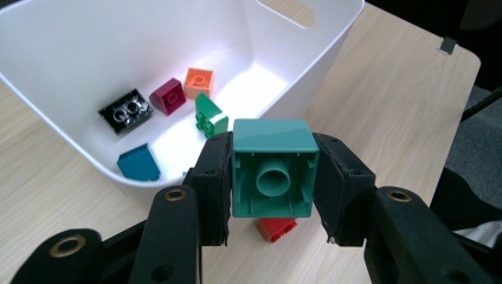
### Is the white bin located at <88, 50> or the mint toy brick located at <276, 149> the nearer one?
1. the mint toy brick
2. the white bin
1

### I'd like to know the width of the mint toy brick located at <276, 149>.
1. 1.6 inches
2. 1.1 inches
2

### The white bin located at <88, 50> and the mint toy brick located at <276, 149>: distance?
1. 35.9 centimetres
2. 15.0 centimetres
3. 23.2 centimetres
3

